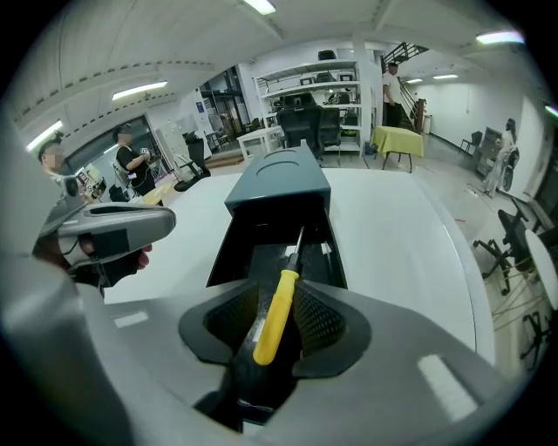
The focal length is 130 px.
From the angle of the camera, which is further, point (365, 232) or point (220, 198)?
point (220, 198)

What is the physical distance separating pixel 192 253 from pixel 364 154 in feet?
10.727

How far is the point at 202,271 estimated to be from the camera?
0.614ft

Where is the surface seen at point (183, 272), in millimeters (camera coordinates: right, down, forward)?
(-164, 94, 191)

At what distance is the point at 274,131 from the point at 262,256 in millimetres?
2480

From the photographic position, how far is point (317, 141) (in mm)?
1472

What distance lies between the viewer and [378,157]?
2.196 meters

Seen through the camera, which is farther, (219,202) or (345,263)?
(219,202)

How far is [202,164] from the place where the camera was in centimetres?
185.0

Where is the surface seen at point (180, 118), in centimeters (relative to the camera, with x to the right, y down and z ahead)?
(-316.1, -326.1, 309.5)

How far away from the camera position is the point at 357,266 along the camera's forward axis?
14.7 centimetres

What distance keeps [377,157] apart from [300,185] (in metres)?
3.123

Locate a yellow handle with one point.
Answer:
(275, 316)

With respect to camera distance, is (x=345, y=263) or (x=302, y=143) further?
(x=302, y=143)

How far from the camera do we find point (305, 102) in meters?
1.091

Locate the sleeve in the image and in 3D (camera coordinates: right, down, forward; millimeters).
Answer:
(279, 187), at (2, -44, 183)

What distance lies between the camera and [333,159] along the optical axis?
236.7 cm

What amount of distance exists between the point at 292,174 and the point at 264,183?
0.048m

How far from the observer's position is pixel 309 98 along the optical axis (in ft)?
3.534
